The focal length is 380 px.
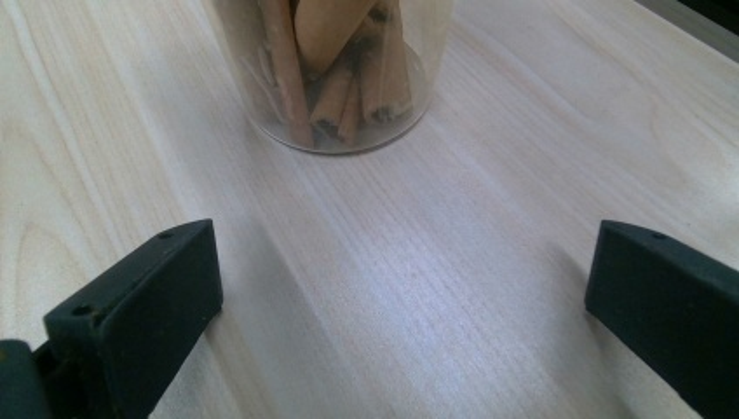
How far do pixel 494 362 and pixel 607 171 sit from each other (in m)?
0.068

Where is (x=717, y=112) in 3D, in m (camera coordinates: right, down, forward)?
(0.115, -0.032, 0.124)

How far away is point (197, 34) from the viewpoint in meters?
0.142

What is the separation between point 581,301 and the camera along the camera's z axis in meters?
0.096

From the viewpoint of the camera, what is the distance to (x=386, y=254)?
0.334ft

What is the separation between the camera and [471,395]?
0.283 ft

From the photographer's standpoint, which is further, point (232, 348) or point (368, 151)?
point (368, 151)

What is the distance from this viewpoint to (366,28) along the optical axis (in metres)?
0.088

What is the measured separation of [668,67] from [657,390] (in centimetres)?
11.0

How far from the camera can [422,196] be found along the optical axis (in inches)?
4.32

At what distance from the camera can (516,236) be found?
104 millimetres

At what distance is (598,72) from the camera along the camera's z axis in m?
0.132

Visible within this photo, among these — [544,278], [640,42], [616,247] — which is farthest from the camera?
[640,42]

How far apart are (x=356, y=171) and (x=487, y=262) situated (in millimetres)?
45

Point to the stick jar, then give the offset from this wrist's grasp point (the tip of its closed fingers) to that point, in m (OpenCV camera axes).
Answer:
(337, 70), offset (-0.017, -0.041, -0.017)

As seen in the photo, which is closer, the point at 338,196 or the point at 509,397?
the point at 509,397

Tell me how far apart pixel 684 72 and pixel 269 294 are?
6.18 inches

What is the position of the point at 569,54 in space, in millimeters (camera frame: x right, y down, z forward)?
(72, -56, 136)
